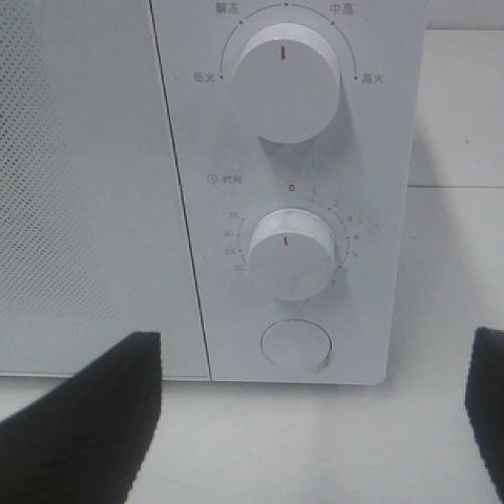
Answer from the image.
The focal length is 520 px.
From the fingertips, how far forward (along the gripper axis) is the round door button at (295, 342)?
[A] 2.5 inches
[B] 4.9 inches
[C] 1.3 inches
B
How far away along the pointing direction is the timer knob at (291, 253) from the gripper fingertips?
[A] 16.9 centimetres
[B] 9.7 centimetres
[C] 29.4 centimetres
B
